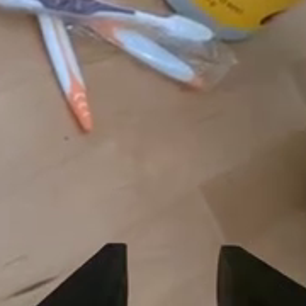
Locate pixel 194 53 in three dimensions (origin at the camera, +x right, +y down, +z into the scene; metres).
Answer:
(0.025, -0.060, 0.340)

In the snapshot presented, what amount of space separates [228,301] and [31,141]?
0.21m

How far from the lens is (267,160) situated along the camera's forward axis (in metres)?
0.38

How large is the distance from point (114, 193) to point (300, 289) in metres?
0.23

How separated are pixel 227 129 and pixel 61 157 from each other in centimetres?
12.2

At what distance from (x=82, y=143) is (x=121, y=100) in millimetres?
40

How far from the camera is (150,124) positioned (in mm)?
334

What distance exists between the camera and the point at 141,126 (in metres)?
0.33

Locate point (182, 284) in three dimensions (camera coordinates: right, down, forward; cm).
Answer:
(1.6, 7.5, 31.3)

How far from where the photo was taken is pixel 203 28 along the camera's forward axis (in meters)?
0.34

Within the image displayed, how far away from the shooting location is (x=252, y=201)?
0.36 meters

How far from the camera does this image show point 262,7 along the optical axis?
0.35 meters

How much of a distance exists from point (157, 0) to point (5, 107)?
0.455 feet

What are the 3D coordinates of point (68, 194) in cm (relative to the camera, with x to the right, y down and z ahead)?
(-4.5, 2.2, 29.1)

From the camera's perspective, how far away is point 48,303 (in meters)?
0.08

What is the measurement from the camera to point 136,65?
0.34 metres

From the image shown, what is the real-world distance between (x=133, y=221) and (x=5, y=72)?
10.7 centimetres

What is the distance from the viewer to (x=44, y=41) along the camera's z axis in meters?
0.31
